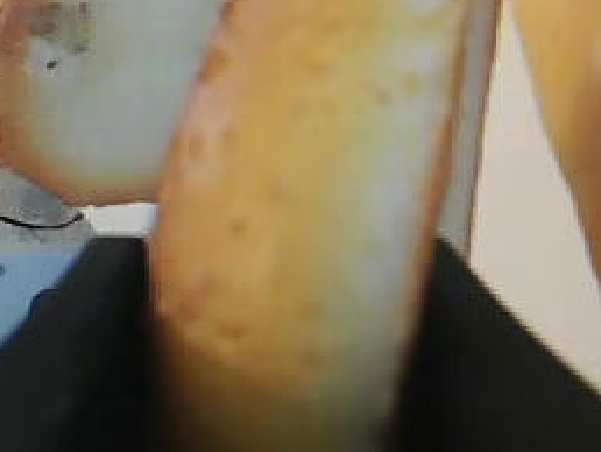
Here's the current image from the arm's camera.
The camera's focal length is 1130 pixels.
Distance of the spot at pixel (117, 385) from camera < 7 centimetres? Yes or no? no
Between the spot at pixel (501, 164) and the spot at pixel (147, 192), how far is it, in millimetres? Somewhere around 112 millimetres.
